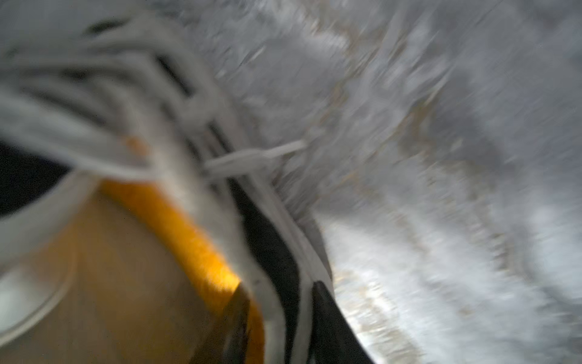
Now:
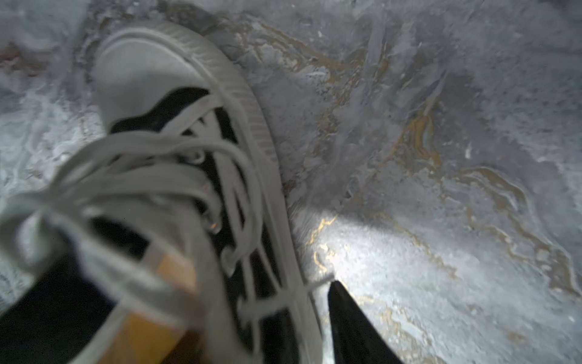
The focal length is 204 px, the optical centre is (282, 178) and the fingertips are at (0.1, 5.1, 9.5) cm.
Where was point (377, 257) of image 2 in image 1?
[362, 235]
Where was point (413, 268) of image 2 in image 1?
[392, 247]
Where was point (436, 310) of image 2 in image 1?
[405, 287]
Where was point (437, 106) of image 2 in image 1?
[438, 98]
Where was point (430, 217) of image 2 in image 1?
[416, 200]
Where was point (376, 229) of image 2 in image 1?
[366, 208]
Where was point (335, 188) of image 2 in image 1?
[334, 161]
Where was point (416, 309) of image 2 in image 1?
[388, 286]
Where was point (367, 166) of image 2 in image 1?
[368, 144]
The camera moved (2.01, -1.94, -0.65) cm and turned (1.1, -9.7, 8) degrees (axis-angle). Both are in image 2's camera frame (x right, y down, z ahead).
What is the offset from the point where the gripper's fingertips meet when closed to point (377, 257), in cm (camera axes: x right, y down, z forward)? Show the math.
Match in image 1: (362, 235)
Lens distortion: small
Corrected for the turn = (362, 235) rotated by (-1.1, 9.7, -8) degrees = (414, 229)
Shift in x = 414 - 377 = 37 px
Pixels from centre = 414 - 282 = 132 px
Depth = (focal length * move right - pixels from centre * move ahead) / shift = (204 * 2.01 - 132 * (-0.65)) / 37 = (410.04 - (-85.8)) / 37 = 495.84 / 37 = 13.4 cm
Right of the camera ≈ 6.3 cm
Down from the camera ≈ 4.9 cm
Offset = (right, down, depth) - fingertips = (6.3, 4.9, 13.4) - (0.1, 5.1, 9.5) = (6.2, -0.2, 3.9) cm
Would the fingertips close on that exact spot? no
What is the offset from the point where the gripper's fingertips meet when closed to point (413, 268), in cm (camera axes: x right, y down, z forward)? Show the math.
Match in image 1: (392, 247)
Lens distortion: small
Corrected for the turn = (392, 247) rotated by (-1.1, 9.7, -8) degrees = (453, 239)
Shift in x = 453 - 413 = 40 px
Pixels from centre = 453 - 282 = 171 px
Depth = (focal length * move right - pixels from centre * move ahead) / shift = (204 * 2.01 - 171 * (-0.65)) / 40 = (410.04 - (-111.15)) / 40 = 521.19 / 40 = 13.0 cm
Right of the camera ≈ 8.4 cm
Down from the camera ≈ 5.4 cm
Offset = (right, down, depth) - fingertips = (8.4, 5.4, 13.0) - (0.1, 5.1, 9.5) = (8.3, 0.3, 3.5) cm
Would the fingertips close on that exact spot? no
